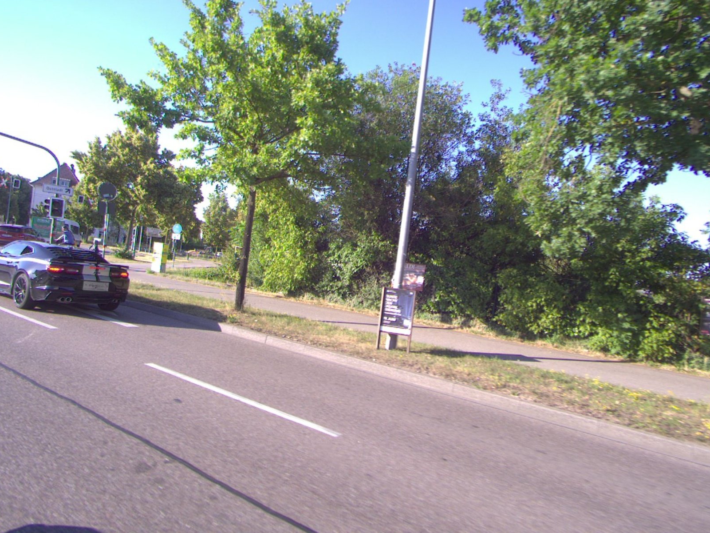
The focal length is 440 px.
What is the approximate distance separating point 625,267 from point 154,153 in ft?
107

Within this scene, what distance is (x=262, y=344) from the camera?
8711 mm

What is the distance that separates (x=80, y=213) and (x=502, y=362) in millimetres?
78225

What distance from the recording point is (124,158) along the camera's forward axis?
106ft

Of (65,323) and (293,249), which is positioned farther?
(293,249)

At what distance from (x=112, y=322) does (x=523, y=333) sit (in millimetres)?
10236

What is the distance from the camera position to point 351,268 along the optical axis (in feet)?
51.2

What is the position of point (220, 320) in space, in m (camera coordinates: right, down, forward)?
(-3.06, 1.18, 10.05)

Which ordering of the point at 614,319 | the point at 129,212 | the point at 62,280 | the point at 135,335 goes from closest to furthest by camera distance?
the point at 135,335, the point at 62,280, the point at 614,319, the point at 129,212

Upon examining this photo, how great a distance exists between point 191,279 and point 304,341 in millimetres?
13689

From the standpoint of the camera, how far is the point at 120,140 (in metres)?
31.4

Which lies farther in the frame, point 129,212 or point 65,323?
point 129,212

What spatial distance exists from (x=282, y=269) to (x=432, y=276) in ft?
20.1

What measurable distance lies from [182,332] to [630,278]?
1042cm

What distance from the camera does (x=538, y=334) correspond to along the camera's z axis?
1210cm

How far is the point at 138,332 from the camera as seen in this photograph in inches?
321

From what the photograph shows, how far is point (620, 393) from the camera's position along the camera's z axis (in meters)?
7.34

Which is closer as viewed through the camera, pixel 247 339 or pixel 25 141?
pixel 247 339

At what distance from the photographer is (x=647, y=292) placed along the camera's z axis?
11.2 m

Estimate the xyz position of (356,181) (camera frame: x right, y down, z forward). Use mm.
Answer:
(66, -2281, 12322)

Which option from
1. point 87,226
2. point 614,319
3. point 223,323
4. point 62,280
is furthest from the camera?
point 87,226

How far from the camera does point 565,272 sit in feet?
42.0

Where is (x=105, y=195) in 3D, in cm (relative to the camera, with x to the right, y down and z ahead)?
(-963, -262, 1731)
